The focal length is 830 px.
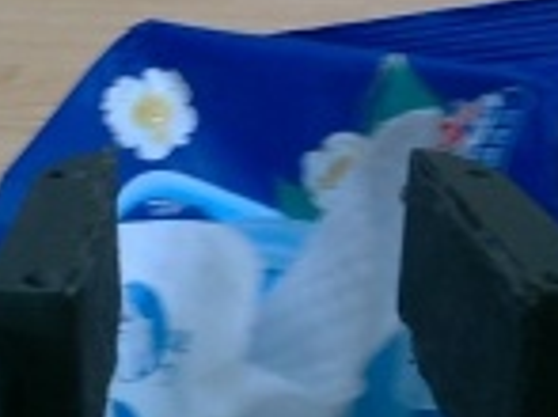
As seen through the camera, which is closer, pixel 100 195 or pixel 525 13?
pixel 100 195

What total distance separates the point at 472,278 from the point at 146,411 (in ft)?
0.185

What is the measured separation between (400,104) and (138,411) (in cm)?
7.1

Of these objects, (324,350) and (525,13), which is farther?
(525,13)

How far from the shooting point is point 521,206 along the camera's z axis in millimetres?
86

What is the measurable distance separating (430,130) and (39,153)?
0.092 metres

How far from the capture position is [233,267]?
4.71 inches

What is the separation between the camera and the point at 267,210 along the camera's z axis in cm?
16.8

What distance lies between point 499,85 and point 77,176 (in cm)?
7.6

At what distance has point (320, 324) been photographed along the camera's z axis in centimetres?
12.4

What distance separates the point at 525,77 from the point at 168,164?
78mm

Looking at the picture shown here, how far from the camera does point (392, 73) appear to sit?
5.94 inches

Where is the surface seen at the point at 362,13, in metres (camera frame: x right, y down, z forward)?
(0.024, -0.058, 0.247)

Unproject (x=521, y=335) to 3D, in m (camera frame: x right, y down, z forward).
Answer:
(0.020, 0.011, 0.072)

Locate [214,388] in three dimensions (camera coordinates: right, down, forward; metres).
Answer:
(-0.009, 0.025, 0.114)

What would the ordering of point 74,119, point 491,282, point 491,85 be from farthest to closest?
point 74,119 → point 491,85 → point 491,282

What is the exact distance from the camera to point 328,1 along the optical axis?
25.4 cm

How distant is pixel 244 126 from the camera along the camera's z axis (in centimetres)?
17.3

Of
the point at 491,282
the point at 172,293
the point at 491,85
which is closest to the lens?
the point at 491,282

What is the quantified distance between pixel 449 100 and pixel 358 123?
0.018m

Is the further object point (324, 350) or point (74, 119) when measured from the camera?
point (74, 119)

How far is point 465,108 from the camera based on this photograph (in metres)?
0.142

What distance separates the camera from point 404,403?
0.129m
